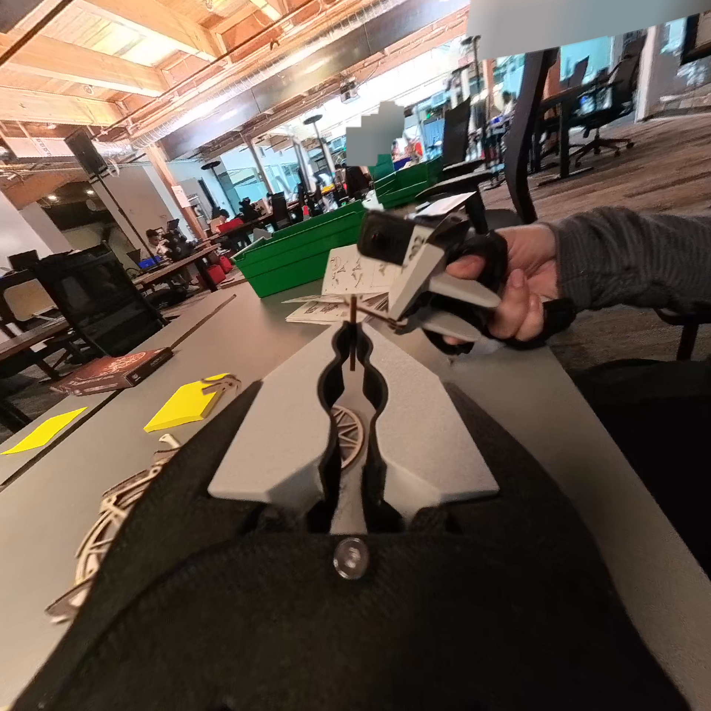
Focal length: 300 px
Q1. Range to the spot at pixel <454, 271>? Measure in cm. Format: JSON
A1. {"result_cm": 19.0}

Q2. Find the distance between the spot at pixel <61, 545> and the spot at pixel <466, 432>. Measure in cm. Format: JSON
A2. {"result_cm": 33.0}

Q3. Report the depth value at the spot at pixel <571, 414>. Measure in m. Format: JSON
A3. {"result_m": 0.181}

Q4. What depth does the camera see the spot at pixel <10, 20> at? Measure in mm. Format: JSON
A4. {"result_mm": 2205}

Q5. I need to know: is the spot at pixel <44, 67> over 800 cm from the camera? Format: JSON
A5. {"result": false}

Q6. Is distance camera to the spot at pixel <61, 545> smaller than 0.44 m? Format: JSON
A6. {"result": true}

